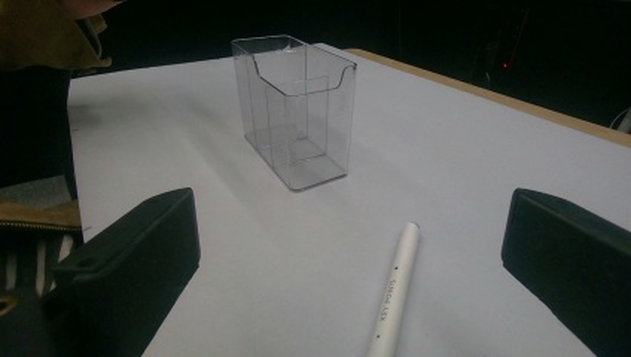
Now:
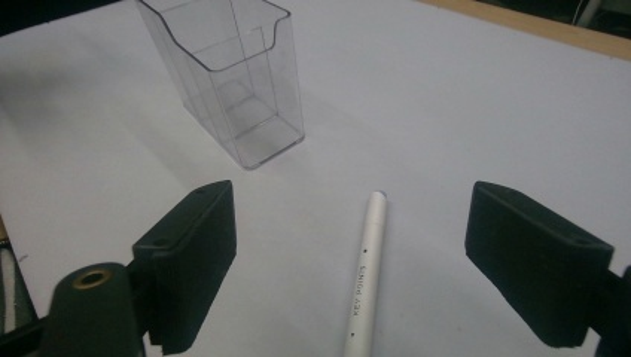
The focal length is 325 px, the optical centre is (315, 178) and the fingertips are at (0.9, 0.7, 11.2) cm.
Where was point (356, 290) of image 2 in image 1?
[385, 300]
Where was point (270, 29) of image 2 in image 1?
[337, 74]
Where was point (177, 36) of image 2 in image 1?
[261, 71]
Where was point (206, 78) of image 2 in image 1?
[280, 102]
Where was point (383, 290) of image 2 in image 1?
[410, 309]
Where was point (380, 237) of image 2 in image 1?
[411, 259]
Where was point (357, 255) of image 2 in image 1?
[388, 273]
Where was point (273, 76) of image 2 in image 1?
[329, 116]
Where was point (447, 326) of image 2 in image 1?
[474, 351]
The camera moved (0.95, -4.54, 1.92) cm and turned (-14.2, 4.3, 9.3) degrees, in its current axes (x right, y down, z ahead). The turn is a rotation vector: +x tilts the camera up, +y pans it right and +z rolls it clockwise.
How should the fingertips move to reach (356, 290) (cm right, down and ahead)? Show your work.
Match in image 1: (385, 300)
Lens distortion: small
Corrected for the turn = (385, 300) rotated by (14.2, -4.3, -9.3) degrees = (368, 204)
Disparity in y = 204 - 290 = -86 px
Pixels from centre = 204 - 178 = 26 px
Depth = (focal length * move down - pixels from centre * move ahead) / disparity = (325 * (-4.54) - 26 * 1.92) / (-86) = (-1475.5 - 49.92) / (-86) = -1525.42 / (-86) = 17.7 cm
Right of the camera = (x - centre x) * depth / focal length = (356 - 315) * 17.7 / 325 = 2.2 cm
Down from the camera = (y - centre y) * depth / focal length = (290 - 178) * 17.7 / 325 = 6.1 cm
Offset = (right, down, depth) - fingertips = (2.2, 6.1, 17.7) - (0.9, 0.7, 11.2) = (1.3, 5.4, 6.5) cm
If I closed now, would that point be between the fingertips? no
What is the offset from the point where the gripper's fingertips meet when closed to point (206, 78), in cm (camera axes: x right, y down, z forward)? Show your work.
Match in image 1: (280, 102)
Lens distortion: small
Corrected for the turn = (280, 102) rotated by (14.2, -4.3, -9.3) degrees = (230, 18)
Disparity in y = 18 - 78 = -60 px
Pixels from centre = 18 - 178 = -160 px
Depth = (focal length * move down - pixels from centre * move ahead) / disparity = (325 * (-4.54) - (-160) * 1.92) / (-60) = (-1475.5 - (-307.2)) / (-60) = -1168.3 / (-60) = 19.5 cm
Right of the camera = (x - centre x) * depth / focal length = (206 - 315) * 19.5 / 325 = -6.5 cm
Down from the camera = (y - centre y) * depth / focal length = (78 - 178) * 19.5 / 325 = -6.0 cm
Offset = (right, down, depth) - fingertips = (-6.5, -6.0, 19.5) - (0.9, 0.7, 11.2) = (-7.4, -6.7, 8.3) cm
If I closed now, would that point be between the fingertips? no
